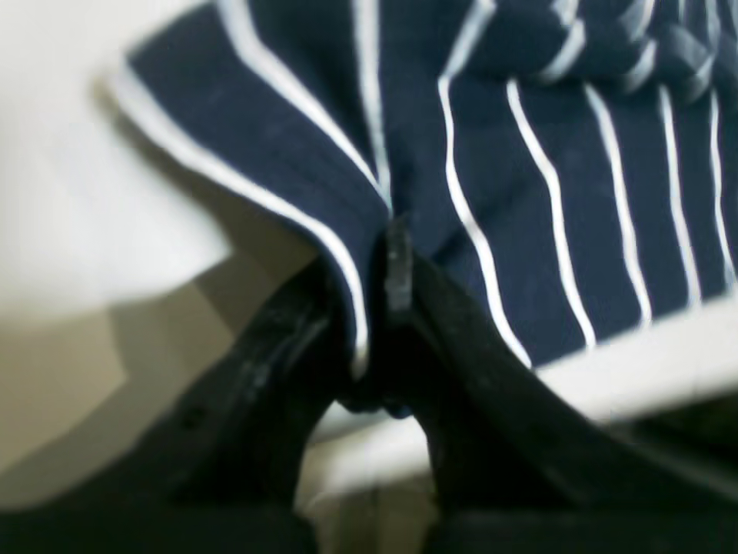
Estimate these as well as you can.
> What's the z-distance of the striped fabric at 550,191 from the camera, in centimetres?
14.7cm
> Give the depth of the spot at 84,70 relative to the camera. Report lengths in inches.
3.5in
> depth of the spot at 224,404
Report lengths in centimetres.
6.3cm
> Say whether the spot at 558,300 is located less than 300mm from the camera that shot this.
yep
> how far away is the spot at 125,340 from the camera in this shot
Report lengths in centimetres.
9.8cm
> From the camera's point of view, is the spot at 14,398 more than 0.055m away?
yep
